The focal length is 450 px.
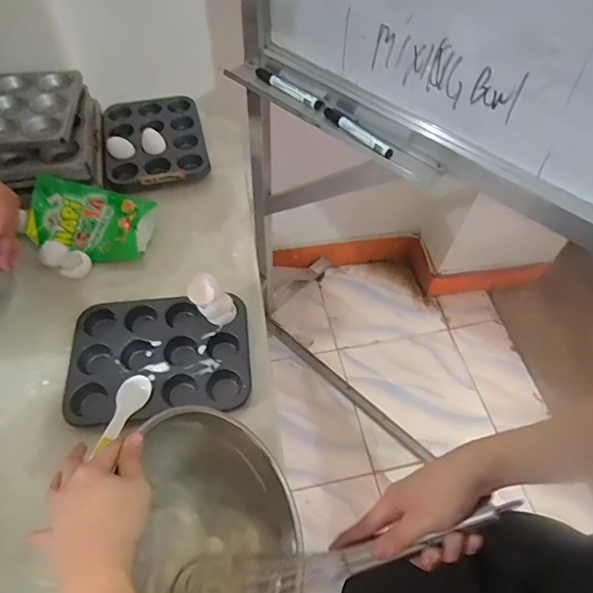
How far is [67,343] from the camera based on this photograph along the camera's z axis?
27.22 inches

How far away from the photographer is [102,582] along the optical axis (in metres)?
0.281

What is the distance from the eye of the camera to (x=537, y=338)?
1.592m

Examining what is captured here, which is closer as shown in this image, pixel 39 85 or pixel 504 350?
pixel 39 85

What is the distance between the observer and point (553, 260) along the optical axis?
1.461m

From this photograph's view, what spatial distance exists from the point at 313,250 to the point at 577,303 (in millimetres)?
920

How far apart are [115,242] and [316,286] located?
36.31 inches

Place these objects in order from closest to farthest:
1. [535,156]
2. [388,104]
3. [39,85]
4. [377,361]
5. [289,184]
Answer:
[535,156] < [388,104] < [39,85] < [289,184] < [377,361]

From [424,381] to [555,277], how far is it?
587 mm

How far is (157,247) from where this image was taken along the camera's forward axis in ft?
2.562

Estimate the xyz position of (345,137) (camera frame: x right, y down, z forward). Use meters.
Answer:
(0.075, -0.244, 0.693)

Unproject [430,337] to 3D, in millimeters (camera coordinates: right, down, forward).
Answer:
(442, 136, 1493)

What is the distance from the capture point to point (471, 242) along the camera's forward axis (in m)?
1.381

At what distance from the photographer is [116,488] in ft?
1.125

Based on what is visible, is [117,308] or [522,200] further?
[117,308]

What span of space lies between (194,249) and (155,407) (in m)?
0.274

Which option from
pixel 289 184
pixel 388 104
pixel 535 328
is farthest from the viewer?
pixel 535 328

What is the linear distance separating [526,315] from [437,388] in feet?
1.566

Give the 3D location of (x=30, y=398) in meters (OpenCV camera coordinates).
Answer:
(-0.373, 0.143, 0.634)

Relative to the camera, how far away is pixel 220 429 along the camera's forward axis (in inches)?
20.38

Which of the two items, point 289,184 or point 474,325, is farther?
point 474,325

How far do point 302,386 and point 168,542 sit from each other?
0.896 meters

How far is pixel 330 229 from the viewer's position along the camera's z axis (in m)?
1.503
